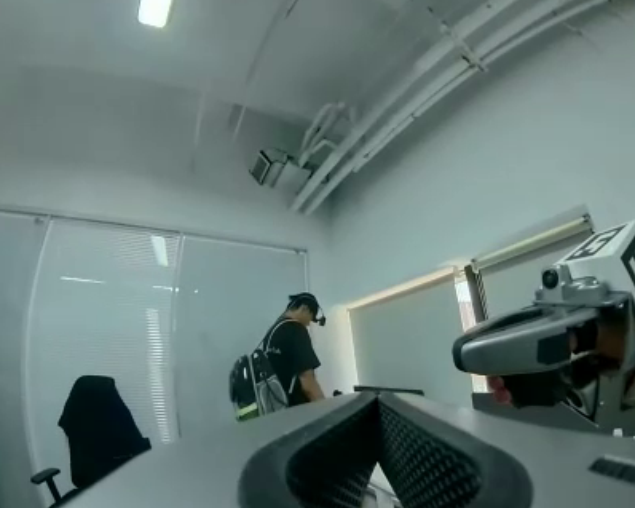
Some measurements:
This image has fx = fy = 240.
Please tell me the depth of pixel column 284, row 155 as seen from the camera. 2.32 m
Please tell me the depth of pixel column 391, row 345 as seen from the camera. 1.71 m
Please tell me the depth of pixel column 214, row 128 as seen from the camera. 2.34 m
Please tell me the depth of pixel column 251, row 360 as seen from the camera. 1.22 m
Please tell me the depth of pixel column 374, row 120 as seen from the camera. 1.59 m
